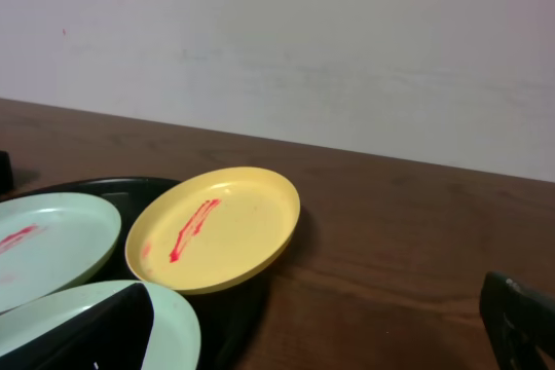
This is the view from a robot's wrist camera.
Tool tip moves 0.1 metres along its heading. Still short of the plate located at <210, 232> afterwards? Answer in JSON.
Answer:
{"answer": true}
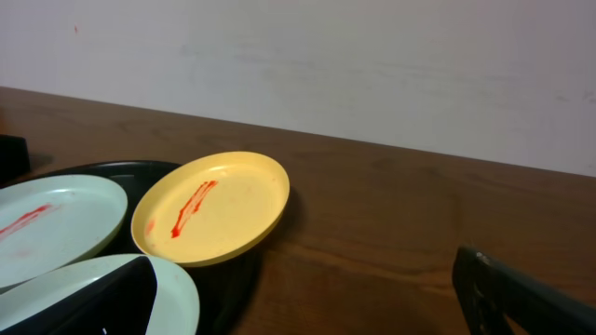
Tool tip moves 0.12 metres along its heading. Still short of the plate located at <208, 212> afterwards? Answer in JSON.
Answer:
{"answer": true}
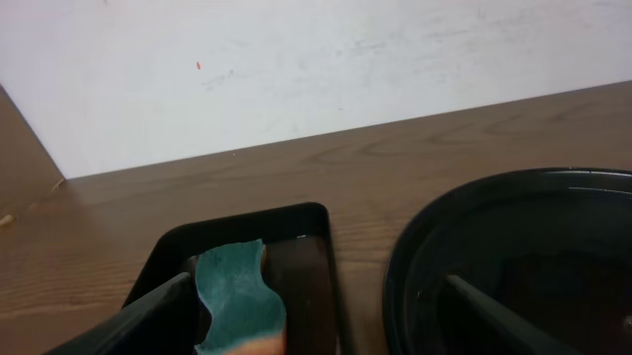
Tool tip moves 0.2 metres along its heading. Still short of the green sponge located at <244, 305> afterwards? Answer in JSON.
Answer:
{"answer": false}
